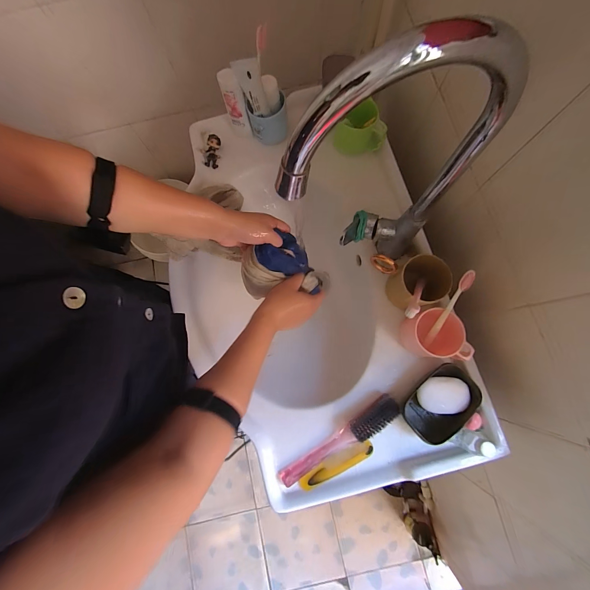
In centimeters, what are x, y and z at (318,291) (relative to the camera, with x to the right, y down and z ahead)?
(3.9, -0.6, 46.9)

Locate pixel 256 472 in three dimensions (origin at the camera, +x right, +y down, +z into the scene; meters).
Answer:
(-0.163, 0.758, 1.190)

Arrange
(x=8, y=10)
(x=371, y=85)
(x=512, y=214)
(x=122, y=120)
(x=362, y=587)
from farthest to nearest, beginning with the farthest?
(x=362, y=587) > (x=122, y=120) > (x=8, y=10) > (x=512, y=214) > (x=371, y=85)

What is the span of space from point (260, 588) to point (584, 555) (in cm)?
118.3

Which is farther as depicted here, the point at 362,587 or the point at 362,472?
the point at 362,587

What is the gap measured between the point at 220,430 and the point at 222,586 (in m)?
1.313

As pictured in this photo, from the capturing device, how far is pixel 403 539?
1.097 metres

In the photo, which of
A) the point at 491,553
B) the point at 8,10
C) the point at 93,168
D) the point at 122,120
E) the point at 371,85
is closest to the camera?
the point at 371,85

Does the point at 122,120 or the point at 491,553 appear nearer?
the point at 122,120

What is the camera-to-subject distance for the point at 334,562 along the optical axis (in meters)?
1.105

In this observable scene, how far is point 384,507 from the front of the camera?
111.4 cm

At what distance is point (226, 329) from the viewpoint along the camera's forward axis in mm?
585

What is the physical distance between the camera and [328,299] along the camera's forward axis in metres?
0.695

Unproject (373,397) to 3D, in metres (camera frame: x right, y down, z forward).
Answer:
(0.139, 0.181, 0.495)

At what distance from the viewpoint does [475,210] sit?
461 mm

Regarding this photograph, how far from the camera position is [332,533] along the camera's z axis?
1.130 metres

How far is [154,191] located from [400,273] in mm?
380

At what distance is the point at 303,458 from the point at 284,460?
3.3cm

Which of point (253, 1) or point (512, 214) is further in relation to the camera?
point (253, 1)

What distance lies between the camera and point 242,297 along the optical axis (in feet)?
2.017

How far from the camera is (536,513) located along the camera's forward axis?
20.33 inches

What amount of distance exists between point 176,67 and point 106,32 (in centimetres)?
16.0

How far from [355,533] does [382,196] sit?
50.82 inches
